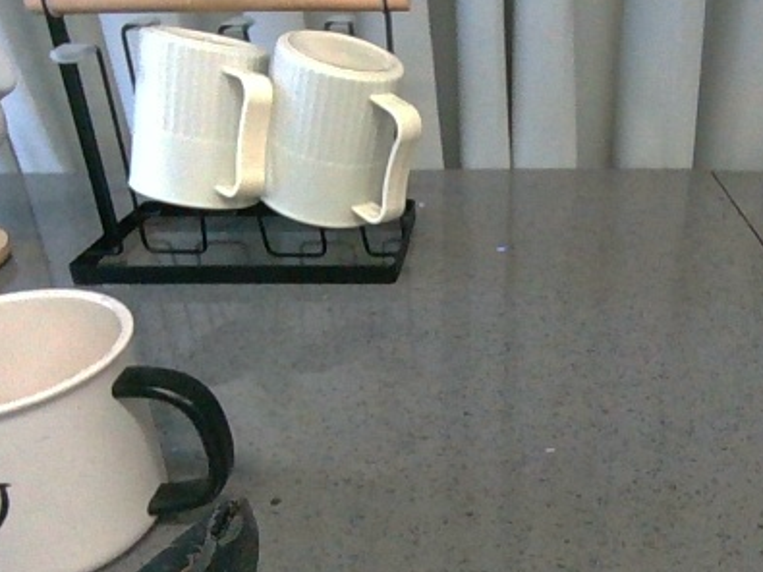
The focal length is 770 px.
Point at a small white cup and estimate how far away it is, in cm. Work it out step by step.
Position in the image: (337, 159)
Endpoints: (337, 226), (350, 37)
Apparent size = √((350 − 337)² + (226 − 37)²) = 189 px
Real size ≈ 11.6 cm
Distance from the camera = focal length × real size ÷ apparent size = 770 × 11.6 ÷ 189 = 47.3 cm
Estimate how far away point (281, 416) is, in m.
0.391
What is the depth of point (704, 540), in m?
0.312
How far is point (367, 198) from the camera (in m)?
0.480
